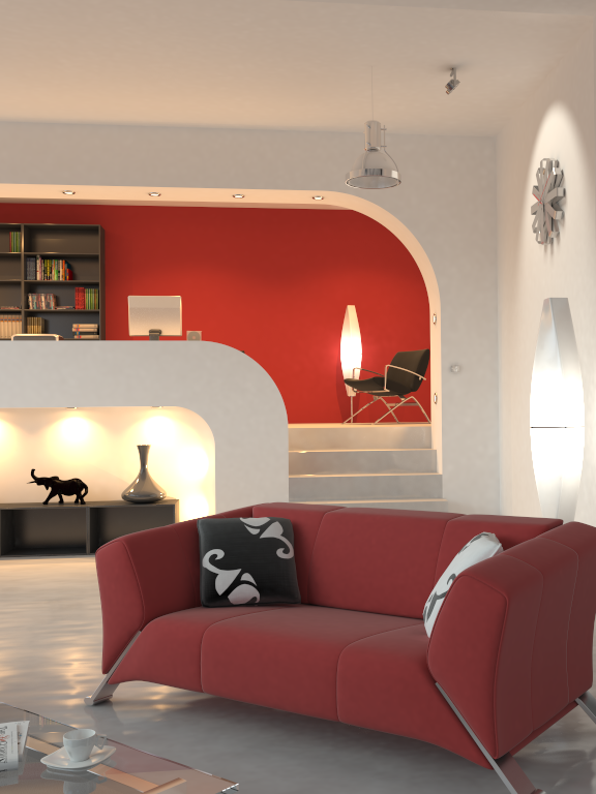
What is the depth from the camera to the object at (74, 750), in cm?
228.7
